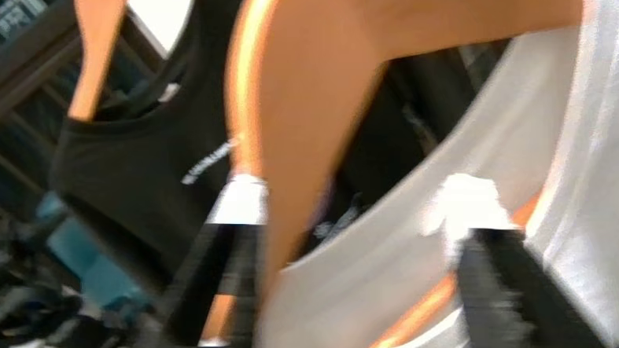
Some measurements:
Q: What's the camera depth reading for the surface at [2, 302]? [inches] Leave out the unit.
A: 25.4
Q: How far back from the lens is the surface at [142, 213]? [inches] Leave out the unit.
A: 23.5
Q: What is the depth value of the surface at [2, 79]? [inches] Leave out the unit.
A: 59.4
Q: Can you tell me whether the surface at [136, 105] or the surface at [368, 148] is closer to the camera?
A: surface at [136, 105]
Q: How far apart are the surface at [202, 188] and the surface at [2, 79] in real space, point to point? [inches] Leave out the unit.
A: 48.0
